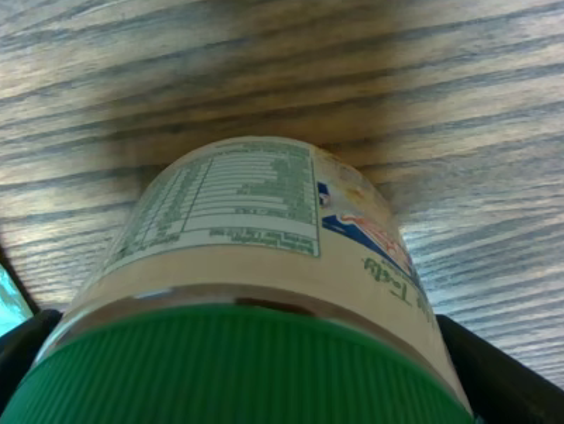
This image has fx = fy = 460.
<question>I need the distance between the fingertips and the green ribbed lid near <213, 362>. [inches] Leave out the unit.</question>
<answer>1.7</answer>
